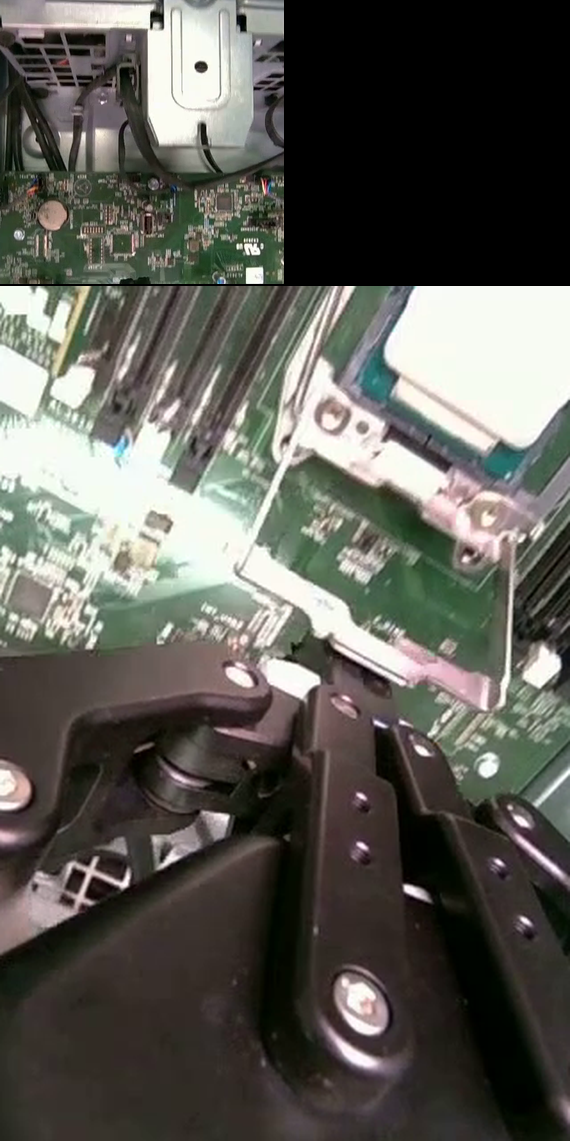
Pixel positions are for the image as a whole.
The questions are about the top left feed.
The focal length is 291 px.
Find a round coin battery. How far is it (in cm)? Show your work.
Position in the image: (52, 215)
Edges: (41, 225), (63, 203)
Span in the image = √((63 − 41)² + (225 − 203)²) = 31 px
True span ≈ 2.1 cm
Distance from the camera = focal length × true span / span in the image = 291 × 2.1 / 31 = 19.7 cm
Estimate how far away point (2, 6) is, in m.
0.129
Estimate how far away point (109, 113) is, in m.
0.224
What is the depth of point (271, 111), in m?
0.204
